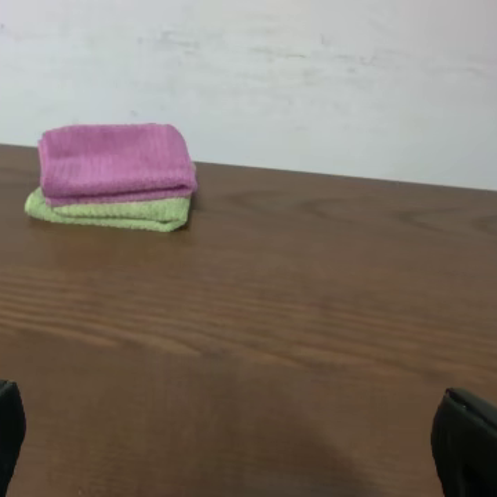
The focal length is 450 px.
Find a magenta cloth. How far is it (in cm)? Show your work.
Location: (109, 163)
Endpoints: (42, 166), (190, 159)
Span in the image = sqrt((190 - 42)^2 + (166 - 159)^2) = 148 px
Physical span: about 15.1 cm
Depth = focal length * physical span / span in the image = 450 * 15.1 / 148 = 45.9 cm
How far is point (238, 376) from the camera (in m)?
0.311
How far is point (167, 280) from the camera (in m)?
0.397
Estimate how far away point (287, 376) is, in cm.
31.4
